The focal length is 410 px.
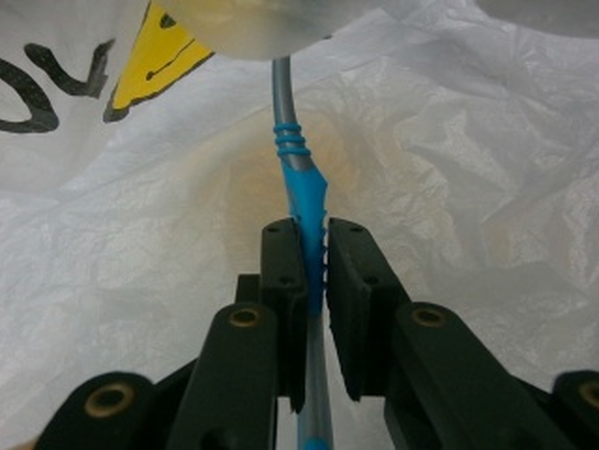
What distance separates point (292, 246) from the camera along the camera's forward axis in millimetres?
92

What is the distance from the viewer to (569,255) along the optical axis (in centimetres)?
17.1

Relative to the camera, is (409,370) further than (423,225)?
No

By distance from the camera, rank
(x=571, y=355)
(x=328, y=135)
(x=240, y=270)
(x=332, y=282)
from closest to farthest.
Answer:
(x=332, y=282)
(x=571, y=355)
(x=240, y=270)
(x=328, y=135)

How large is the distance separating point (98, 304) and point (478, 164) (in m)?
0.190

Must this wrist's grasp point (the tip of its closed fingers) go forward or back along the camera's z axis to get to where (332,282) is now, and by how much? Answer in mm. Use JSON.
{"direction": "back", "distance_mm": 19}

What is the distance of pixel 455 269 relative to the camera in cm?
17.2

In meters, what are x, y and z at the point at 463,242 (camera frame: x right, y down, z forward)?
(0.070, 0.008, 0.179)

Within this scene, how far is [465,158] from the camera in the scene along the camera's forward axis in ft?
0.665

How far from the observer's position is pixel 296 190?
0.336 ft

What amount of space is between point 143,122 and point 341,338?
20.8cm

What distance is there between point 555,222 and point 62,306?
22.2 cm

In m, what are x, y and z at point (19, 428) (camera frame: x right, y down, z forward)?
(-0.110, 0.080, 0.153)

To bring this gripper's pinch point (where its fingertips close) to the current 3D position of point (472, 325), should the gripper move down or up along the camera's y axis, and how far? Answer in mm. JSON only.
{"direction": "down", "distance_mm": 31}

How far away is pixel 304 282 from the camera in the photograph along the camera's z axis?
0.078 m

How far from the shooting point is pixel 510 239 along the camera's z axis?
178 millimetres

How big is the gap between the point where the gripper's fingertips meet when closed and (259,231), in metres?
0.081

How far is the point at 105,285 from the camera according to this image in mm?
184

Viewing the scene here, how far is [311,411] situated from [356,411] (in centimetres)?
6.5

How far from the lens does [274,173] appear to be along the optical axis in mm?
209

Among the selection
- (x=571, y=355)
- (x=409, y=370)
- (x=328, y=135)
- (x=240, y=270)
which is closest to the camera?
(x=409, y=370)

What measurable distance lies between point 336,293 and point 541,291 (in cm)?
11.4

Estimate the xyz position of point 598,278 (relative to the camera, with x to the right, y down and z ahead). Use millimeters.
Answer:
(117, 21, 164)

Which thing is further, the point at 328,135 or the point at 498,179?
the point at 328,135

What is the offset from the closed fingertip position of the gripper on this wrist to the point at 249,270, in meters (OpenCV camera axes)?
(-0.026, 0.013, 0.067)

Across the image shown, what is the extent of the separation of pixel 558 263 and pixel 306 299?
0.140 m

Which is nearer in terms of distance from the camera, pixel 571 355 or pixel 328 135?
pixel 571 355
